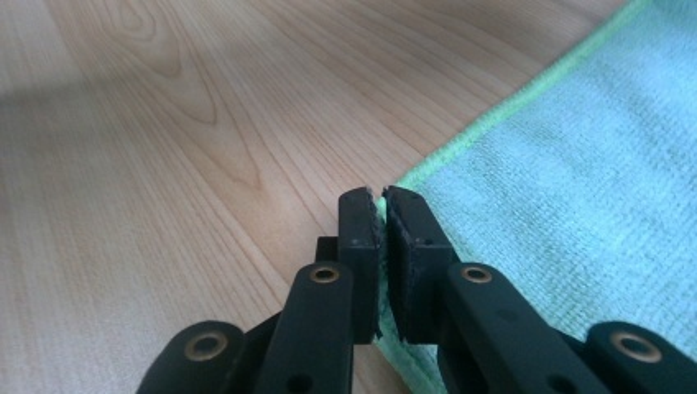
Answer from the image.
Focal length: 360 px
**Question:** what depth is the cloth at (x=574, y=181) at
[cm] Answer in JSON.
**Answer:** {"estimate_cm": 12.2}

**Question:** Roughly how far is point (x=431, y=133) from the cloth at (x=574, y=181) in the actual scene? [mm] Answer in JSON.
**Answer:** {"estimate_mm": 52}

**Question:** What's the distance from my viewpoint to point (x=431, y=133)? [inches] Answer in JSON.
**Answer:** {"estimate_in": 5.4}

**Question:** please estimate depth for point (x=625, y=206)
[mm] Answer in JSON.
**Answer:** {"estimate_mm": 115}

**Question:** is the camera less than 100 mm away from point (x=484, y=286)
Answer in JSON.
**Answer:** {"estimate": true}

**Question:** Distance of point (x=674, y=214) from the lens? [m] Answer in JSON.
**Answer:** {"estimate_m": 0.113}

